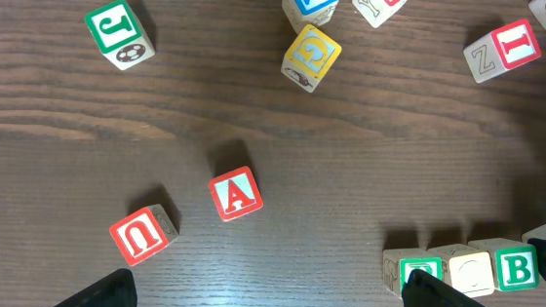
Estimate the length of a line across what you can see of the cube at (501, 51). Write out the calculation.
True size ≈ 2.9 cm
Endpoints: (493, 31), (509, 69)
Apparent size = √((509 − 493)² + (69 − 31)²) = 41 px
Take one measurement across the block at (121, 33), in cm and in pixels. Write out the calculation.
True size ≈ 3.2 cm
Endpoints: (98, 46), (140, 24)
Apparent size = √((140 − 98)² + (46 − 24)²) = 47 px
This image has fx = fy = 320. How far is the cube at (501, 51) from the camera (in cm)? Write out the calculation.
Distance from the camera = focal length × true size / apparent size = 320 × 2.9 / 41 = 22.6 cm
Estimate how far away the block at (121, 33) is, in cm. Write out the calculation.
Distance from the camera = focal length × true size / apparent size = 320 × 3.2 / 47 = 21.8 cm
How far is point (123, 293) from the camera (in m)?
0.09
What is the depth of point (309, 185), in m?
0.25
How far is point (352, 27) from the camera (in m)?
0.25
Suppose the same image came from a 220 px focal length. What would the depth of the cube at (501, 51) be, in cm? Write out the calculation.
Distance from the camera = focal length × true size / apparent size = 220 × 2.9 / 41 = 15.6 cm
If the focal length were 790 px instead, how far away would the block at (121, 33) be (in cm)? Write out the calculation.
Distance from the camera = focal length × true size / apparent size = 790 × 3.2 / 47 = 53.8 cm
